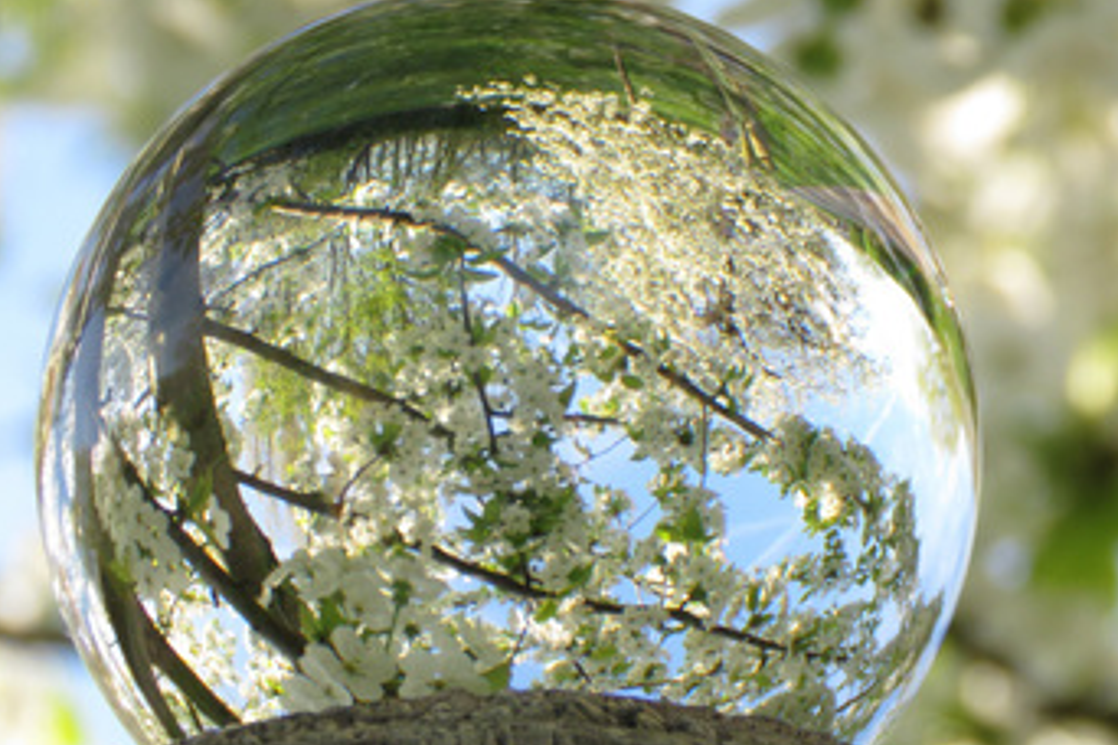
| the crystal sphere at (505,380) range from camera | 224 millimeters |
